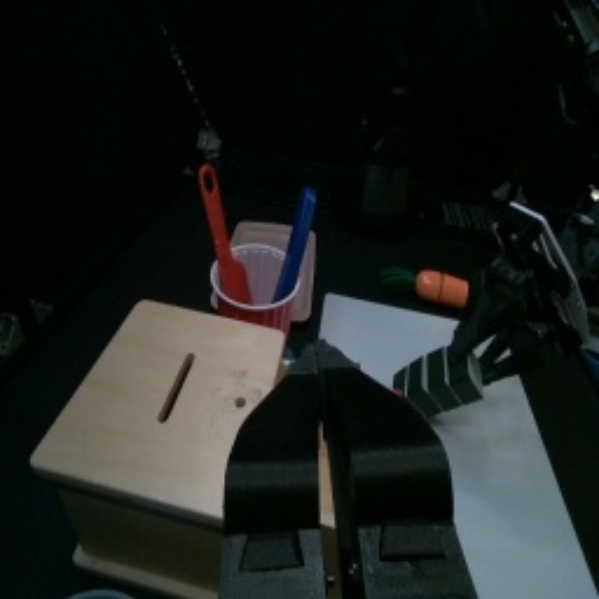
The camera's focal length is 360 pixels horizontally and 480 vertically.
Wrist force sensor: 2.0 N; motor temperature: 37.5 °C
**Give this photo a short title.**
Robot Gripper Over a Dim Tabletop

**What's the depth to the red cup located at (258, 286)?**
40.5 centimetres

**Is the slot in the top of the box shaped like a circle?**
No, it's long and narrow.

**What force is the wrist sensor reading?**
The wrist force sensor reads 2.0 N.

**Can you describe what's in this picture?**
In a dimly lit scene, a black gripper reaches over a dark surface with a slotted wooden box, a cup holding a red and a blue utensil, a toy carrot and a white sheet, while another black gripper on the right holds a green block-like object.

